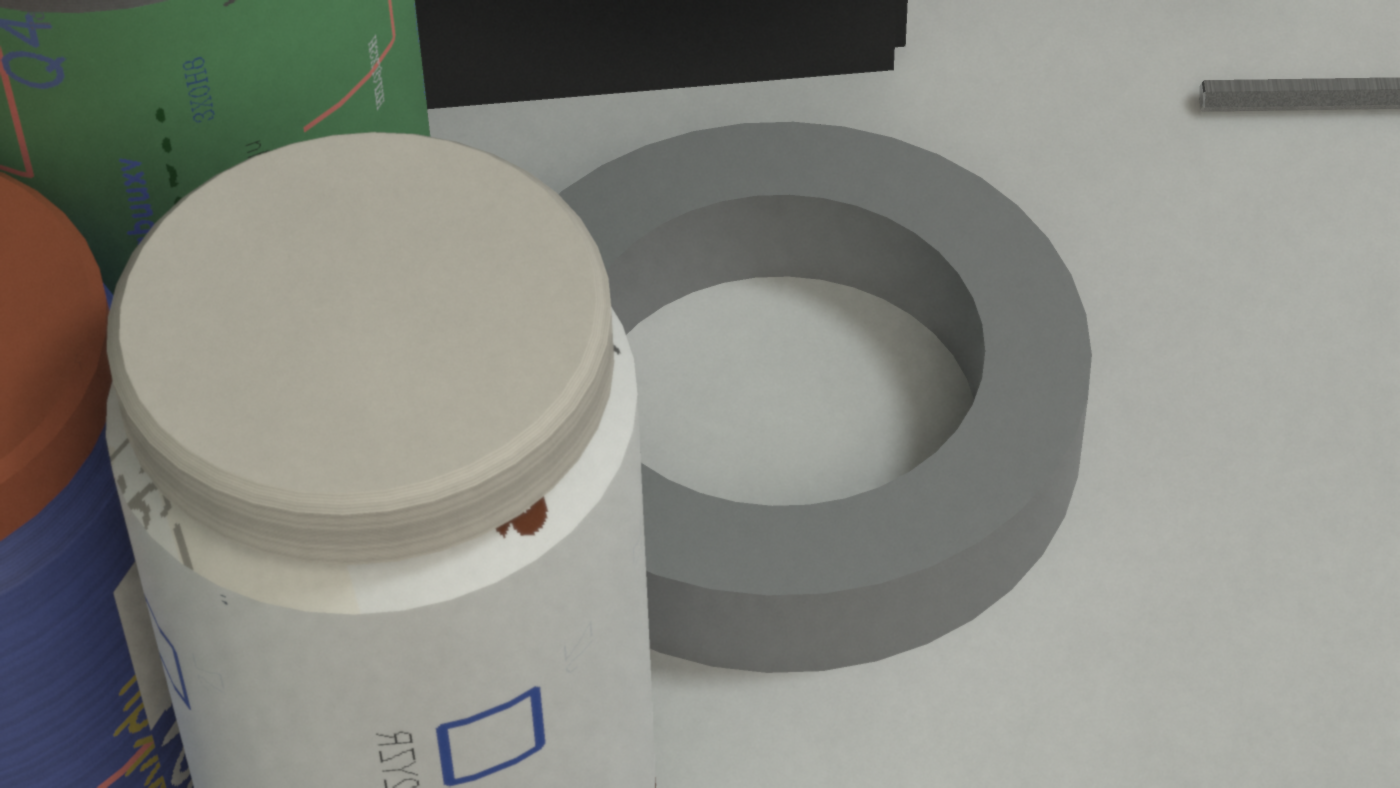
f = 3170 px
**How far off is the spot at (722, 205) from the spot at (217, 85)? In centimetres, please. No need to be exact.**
16 cm

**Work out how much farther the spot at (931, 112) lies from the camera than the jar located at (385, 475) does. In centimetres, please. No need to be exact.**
25 cm

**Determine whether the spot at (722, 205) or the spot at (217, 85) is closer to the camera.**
The spot at (217, 85)

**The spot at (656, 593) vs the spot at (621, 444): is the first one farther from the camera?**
Yep

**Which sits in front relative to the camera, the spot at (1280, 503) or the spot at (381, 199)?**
The spot at (381, 199)

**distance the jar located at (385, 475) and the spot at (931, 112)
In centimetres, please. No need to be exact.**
28 cm

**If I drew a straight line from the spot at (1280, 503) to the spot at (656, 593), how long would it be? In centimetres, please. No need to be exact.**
12 cm

